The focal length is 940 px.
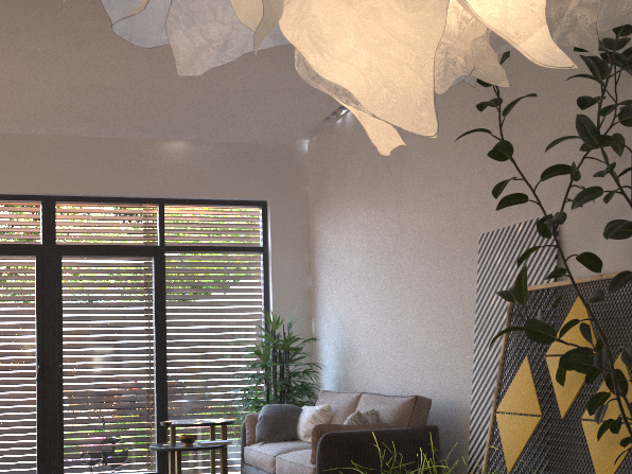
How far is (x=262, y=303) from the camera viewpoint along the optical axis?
10.00 meters

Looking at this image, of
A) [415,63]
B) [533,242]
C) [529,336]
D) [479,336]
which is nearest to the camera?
[415,63]

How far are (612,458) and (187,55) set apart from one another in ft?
12.3

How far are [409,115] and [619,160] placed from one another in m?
4.18

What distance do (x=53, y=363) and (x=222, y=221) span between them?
2295 millimetres

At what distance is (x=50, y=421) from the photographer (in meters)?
9.07

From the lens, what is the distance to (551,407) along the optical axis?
17.2 feet

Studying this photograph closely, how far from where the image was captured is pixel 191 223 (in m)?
9.87

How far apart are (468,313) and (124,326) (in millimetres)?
4169

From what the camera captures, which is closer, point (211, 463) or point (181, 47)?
point (181, 47)

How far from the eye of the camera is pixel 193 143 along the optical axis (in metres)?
9.82

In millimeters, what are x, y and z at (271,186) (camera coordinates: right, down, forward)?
(-471, -537, 10037)

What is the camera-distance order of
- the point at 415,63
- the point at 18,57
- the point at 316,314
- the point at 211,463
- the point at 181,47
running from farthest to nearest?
the point at 316,314 → the point at 211,463 → the point at 18,57 → the point at 181,47 → the point at 415,63

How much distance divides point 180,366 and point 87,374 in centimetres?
96

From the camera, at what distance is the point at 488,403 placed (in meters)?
6.12

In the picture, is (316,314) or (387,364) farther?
(316,314)

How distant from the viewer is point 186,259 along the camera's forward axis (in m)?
9.80

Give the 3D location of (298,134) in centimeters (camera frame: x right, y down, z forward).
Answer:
(-18, -101, 934)

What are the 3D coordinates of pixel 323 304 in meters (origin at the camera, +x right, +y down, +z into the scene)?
(0.08, 0.70, 9.62)

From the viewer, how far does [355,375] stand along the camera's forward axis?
873 cm

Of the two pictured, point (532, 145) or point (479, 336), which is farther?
point (479, 336)

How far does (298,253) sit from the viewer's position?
10.0 meters

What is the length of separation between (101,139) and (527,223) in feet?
16.7
